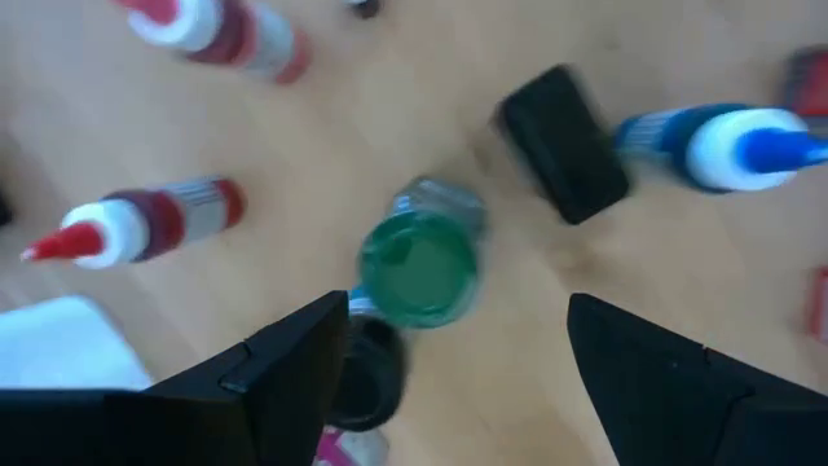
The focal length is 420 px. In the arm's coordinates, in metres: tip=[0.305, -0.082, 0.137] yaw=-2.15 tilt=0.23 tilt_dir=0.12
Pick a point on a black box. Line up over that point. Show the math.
Black box: at (563, 144)
Where the gripper would land: (463, 272)
Offset right in the image ≈ 0.036 m
Offset up in the image ≈ 0.044 m
Image right, in the arm's axes = (cos(yaw), sin(yaw)) = (cos(-2.15), sin(-2.15)) = (-0.547, -0.837)
Image up, in the arm's axes = (-sin(yaw), cos(yaw)) = (0.837, -0.547)
Move = offset right · image right + offset up · image up = 0.036 · (-0.547, -0.837) + 0.044 · (0.837, -0.547) = (0.017, -0.054) m
Goal = tip + move = (0.305, -0.082) + (0.017, -0.054) = (0.322, -0.136) m
Length of the move = √(0.017² + (-0.054)²) = 0.057 m
Lined up before the move (within 0.02 m)? 0.057 ≥ 0.02, so no
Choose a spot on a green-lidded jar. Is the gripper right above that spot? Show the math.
Green-lidded jar: at (421, 264)
Where the gripper would land: (463, 272)
Offset right in the image ≈ -0.015 m
Offset up in the image ≈ 0.002 m
Image right, in the arm's axes = (cos(yaw), sin(yaw)) = (cos(-2.15), sin(-2.15)) = (-0.547, -0.837)
Image up, in the arm's axes = (-sin(yaw), cos(yaw)) = (0.837, -0.547)
Move = offset right · image right + offset up · image up = -0.015 · (-0.547, -0.837) + 0.002 · (0.837, -0.547) = (0.010, 0.011) m
Goal = tip + move = (0.305, -0.082) + (0.010, 0.011) = (0.315, -0.071) m
Length of the move = √(0.010² + 0.011²) = 0.015 m
Lined up (within 0.02 m)? 0.015 < 0.02, so yes
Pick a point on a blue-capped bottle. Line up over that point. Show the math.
Blue-capped bottle: at (725, 144)
Where the gripper would land: (463, 272)
Offset right in the image ≈ 0.088 m
Offset up in the image ≈ 0.043 m
Image right, in the arm's axes = (cos(yaw), sin(yaw)) = (cos(-2.15), sin(-2.15)) = (-0.547, -0.837)
Image up, in the arm's axes = (-sin(yaw), cos(yaw)) = (0.837, -0.547)
Move = offset right · image right + offset up · image up = 0.088 · (-0.547, -0.837) + 0.043 · (0.837, -0.547) = (-0.012, -0.097) m
Goal = tip + move = (0.305, -0.082) + (-0.012, -0.097) = (0.293, -0.179) m
Length of the move = √((-0.012)² + (-0.097)²) = 0.098 m
Lined up before the move (within 0.02 m)? 0.098 ≥ 0.02, so no
